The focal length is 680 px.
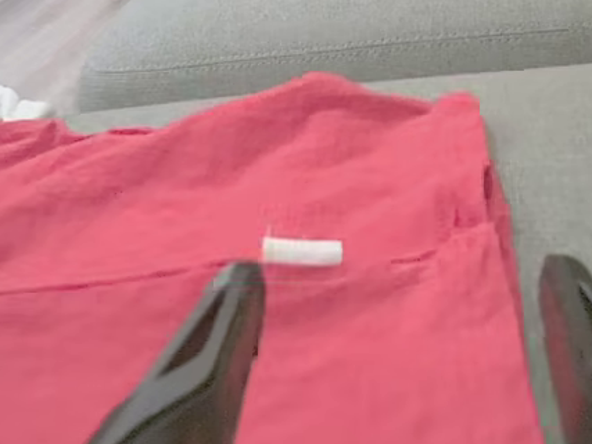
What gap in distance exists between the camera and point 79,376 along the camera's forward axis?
0.698 ft

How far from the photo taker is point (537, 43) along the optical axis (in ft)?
1.705

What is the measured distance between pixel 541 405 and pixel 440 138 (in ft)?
0.482

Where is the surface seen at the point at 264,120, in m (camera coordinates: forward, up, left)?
(0.304, 0.045, 0.013)

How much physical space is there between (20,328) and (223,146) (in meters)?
0.111

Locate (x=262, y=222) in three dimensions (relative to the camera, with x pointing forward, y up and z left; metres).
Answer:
(0.261, 0.000, 0.012)

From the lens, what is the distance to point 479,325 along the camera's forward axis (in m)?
0.190

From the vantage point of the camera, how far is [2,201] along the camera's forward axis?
0.287m

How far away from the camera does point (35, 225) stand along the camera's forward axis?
27.6 cm

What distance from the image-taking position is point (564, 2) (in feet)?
1.737

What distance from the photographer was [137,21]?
644mm

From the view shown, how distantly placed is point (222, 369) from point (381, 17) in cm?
51.1

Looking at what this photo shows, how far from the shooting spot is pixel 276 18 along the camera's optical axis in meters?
0.586

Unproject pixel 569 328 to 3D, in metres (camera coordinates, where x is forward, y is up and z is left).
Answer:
(0.089, -0.015, -0.037)

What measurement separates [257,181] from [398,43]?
0.992 feet

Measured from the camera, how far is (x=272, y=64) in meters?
0.565
